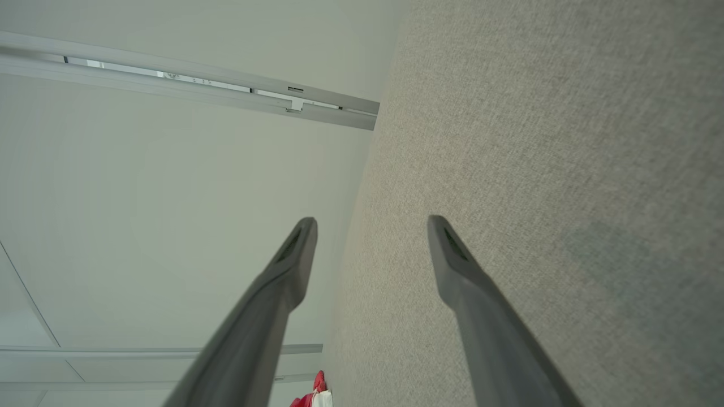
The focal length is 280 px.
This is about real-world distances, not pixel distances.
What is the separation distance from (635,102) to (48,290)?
1.383m

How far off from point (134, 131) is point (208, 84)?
0.222 metres

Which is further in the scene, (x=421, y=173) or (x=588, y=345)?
(x=421, y=173)

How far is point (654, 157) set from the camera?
0.320ft

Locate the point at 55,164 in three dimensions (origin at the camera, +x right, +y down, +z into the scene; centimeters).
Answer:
(-77.1, -9.4, 66.8)

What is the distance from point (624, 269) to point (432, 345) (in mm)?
140

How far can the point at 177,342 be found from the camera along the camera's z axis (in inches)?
41.55

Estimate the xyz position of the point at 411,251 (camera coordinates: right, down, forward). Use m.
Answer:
(0.044, 0.043, 0.247)

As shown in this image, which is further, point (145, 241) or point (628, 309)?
point (145, 241)

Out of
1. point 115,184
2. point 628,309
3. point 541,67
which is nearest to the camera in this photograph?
point 628,309

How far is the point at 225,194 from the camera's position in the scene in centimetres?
78.5

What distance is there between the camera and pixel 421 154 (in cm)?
25.0

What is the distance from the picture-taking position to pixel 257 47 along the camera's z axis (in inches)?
24.21

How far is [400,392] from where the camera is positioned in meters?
0.248

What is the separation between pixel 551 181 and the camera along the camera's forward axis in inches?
5.25

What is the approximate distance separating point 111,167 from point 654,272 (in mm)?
963

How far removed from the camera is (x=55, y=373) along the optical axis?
3.352 feet
